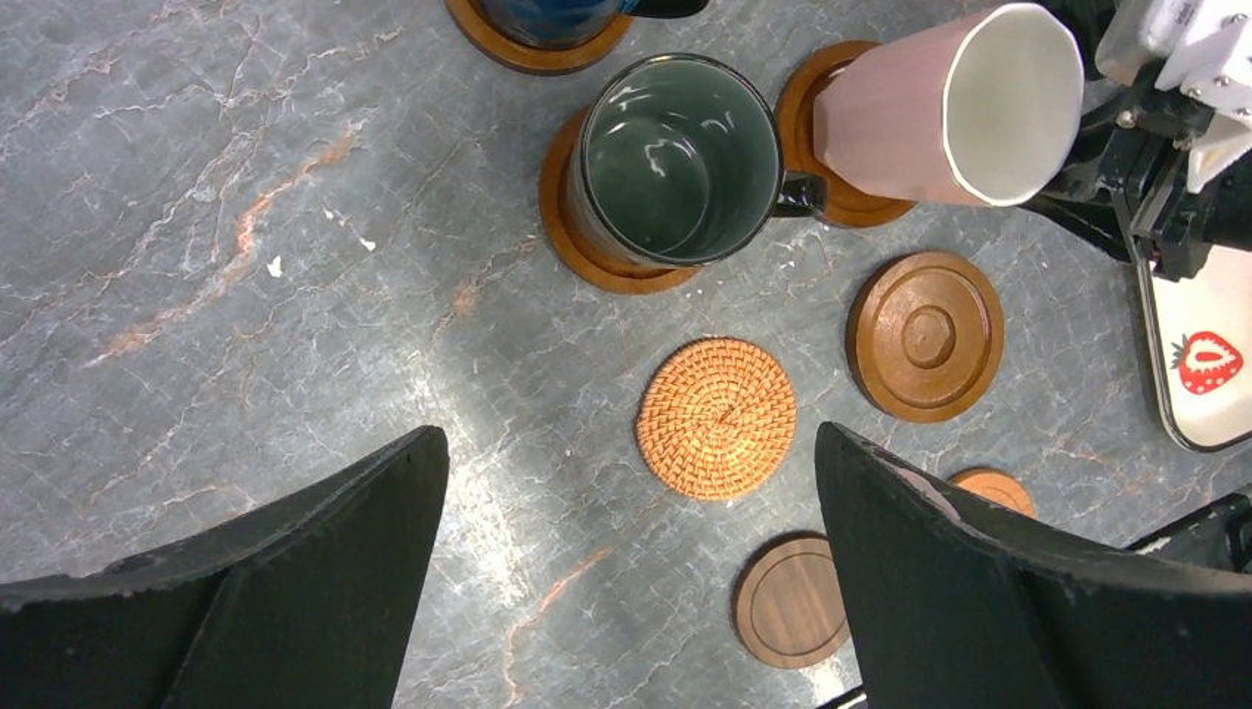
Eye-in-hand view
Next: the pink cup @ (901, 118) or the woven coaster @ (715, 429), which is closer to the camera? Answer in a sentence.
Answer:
Between the pink cup @ (901, 118) and the woven coaster @ (715, 429), the one closer to the camera is the pink cup.
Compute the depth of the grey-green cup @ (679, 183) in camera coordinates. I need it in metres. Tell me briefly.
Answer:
The grey-green cup @ (679, 183) is at a depth of 0.356 metres.
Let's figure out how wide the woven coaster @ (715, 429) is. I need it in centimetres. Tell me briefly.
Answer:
The estimated width of the woven coaster @ (715, 429) is 9.7 centimetres.
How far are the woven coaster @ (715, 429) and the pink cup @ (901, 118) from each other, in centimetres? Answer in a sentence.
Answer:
In the real scene, the woven coaster @ (715, 429) and the pink cup @ (901, 118) are separated by 19.3 centimetres, point to point.
